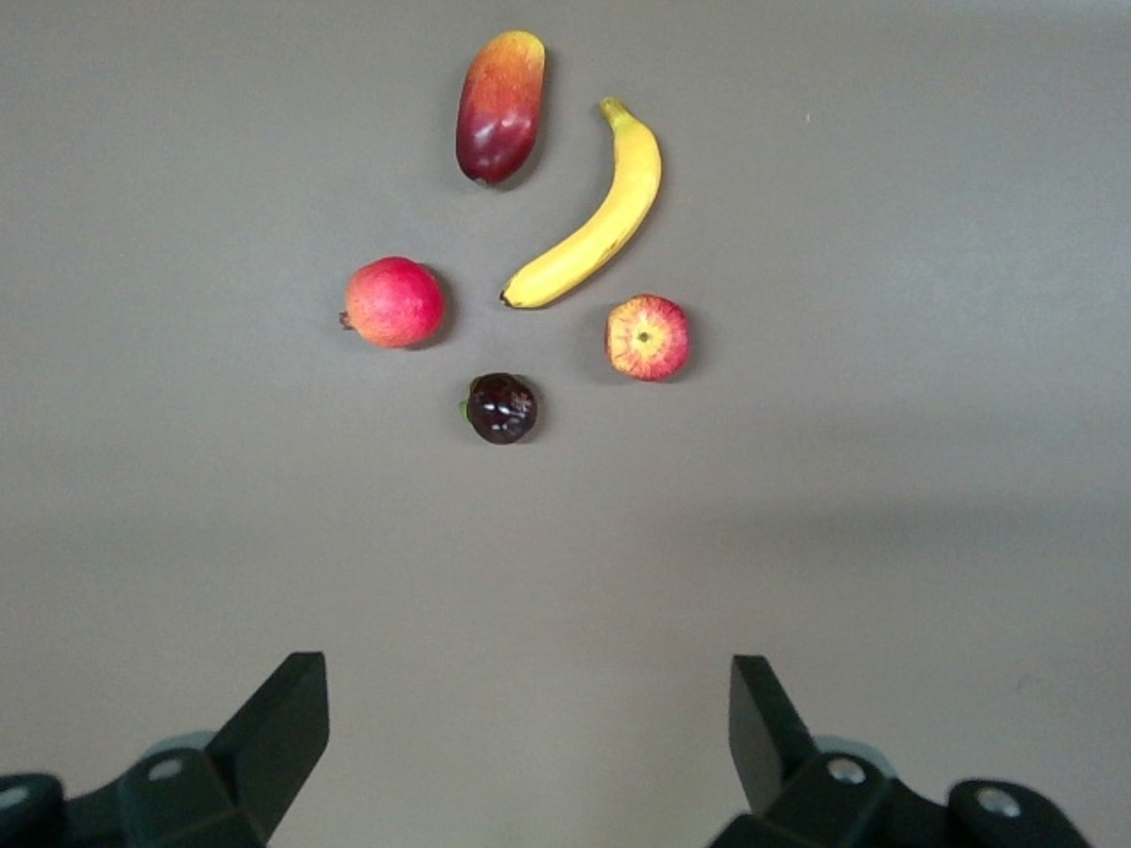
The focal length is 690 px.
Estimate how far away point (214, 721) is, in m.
0.682
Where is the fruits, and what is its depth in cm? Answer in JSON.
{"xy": [504, 410], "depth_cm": 56.6}
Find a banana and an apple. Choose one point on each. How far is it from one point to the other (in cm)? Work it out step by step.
Banana: pixel (596, 216), depth ~ 55.8 cm
Apple: pixel (649, 338), depth ~ 53.7 cm
Difference in the image plane ~ 11.0 cm
Depth difference = 55.8 - 53.7 = 2.1 cm
Straight-line distance = sqrt(difference in the image plane**2 + depth difference**2) = sqrt(11.0**2 + 2.1**2) = 11.2 cm
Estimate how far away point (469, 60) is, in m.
0.585
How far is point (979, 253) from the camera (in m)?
0.566
